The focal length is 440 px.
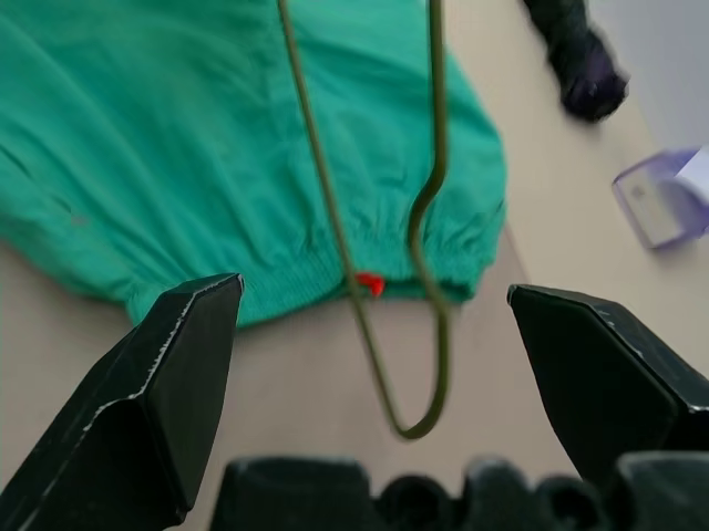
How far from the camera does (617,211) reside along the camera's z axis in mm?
488

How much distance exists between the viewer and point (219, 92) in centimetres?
27.6

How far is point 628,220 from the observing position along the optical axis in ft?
1.617

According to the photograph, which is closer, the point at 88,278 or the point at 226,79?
the point at 88,278

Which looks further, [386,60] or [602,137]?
[602,137]

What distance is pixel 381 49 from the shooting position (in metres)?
0.349

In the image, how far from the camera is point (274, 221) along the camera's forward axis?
25.2cm

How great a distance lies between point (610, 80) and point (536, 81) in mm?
79

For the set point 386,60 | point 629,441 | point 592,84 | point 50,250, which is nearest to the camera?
point 629,441

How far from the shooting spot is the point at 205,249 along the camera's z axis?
0.734 ft

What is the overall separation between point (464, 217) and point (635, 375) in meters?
0.254

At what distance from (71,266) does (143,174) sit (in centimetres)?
6.8

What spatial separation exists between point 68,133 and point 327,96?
0.560 feet

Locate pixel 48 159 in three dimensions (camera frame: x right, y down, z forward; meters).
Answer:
(-0.142, -0.049, 0.201)

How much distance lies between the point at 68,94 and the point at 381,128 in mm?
205

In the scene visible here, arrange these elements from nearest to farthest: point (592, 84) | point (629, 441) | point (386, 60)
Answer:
point (629, 441)
point (386, 60)
point (592, 84)

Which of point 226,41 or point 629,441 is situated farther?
point 226,41

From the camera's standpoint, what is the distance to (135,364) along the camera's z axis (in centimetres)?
6.0

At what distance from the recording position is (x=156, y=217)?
0.710ft

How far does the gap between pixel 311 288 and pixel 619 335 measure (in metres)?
0.185

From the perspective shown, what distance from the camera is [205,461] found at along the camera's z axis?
7.3cm

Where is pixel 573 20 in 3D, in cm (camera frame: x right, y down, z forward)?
(26.8, -29.9, 52.7)

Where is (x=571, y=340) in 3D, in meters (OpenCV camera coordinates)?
(0.039, 0.013, 0.078)
